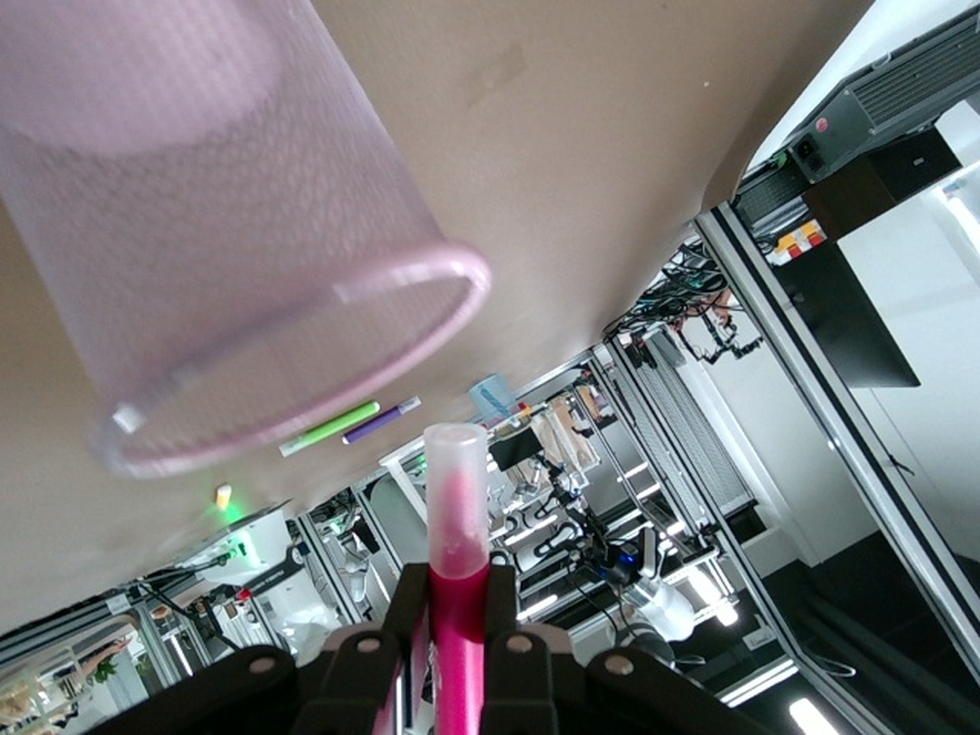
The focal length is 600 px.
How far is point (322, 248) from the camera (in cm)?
10.1
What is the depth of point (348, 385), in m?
0.17
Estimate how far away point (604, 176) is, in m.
0.44
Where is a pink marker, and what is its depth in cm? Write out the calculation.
Location: (454, 444)
Opposite edges: (431, 580), (488, 578)
Span in pixels = sqrt((488 - 431)**2 + (580 - 578)**2) = 57 px
Physical span ~ 1.4 cm
Distance = focal length * physical span / span in pixels = 600 * 1.4 / 57 = 14.7 cm
